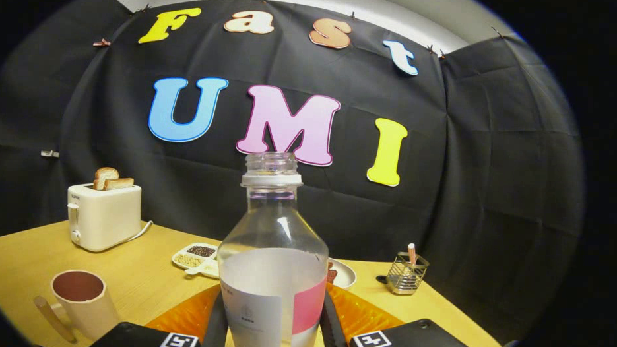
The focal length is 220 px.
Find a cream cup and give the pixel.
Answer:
[83,305]

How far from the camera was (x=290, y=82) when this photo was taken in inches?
29.87

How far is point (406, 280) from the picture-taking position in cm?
41.2

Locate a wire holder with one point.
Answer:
[406,274]

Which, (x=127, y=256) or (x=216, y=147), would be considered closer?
(x=127, y=256)

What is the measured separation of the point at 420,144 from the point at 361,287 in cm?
68.9

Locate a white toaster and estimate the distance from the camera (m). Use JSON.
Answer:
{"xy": [105, 216], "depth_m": 0.319}

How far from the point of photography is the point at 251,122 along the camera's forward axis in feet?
2.384

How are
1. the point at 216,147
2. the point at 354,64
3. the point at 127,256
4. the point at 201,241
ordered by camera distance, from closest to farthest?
1. the point at 127,256
2. the point at 201,241
3. the point at 216,147
4. the point at 354,64

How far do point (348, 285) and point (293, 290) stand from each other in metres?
0.399

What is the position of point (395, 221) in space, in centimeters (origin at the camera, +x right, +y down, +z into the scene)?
(35.0, 20.5, 79.1)

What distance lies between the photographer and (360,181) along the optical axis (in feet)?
2.540

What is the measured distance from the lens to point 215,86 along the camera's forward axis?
713mm

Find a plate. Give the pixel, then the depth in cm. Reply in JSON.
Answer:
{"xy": [345, 274], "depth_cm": 47.2}

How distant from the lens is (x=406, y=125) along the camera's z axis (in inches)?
32.33

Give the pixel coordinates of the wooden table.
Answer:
(20,266)

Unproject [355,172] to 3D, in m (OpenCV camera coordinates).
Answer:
(0.170, -0.006, 0.773)

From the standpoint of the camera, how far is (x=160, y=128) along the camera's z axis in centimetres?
67.2

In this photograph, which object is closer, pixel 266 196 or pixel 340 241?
pixel 266 196

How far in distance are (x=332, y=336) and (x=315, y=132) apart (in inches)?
28.77

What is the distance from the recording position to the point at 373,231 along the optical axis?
0.774m

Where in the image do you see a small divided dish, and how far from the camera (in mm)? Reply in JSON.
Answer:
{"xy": [196, 256], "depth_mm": 388}

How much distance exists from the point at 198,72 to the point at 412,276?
1053 mm
